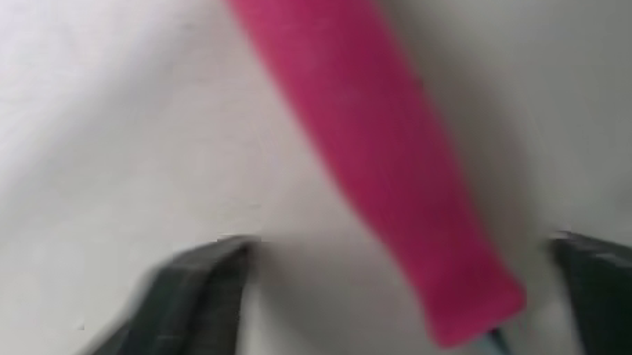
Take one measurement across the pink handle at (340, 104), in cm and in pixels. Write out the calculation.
Physical span: about 1.8 cm
Edge pixels: (305, 125), (406, 66)
Apparent span = sqrt((406 - 305)^2 + (125 - 66)^2) = 117 px
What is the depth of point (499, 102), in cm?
9.5
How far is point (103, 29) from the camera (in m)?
0.092
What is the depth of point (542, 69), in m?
0.093
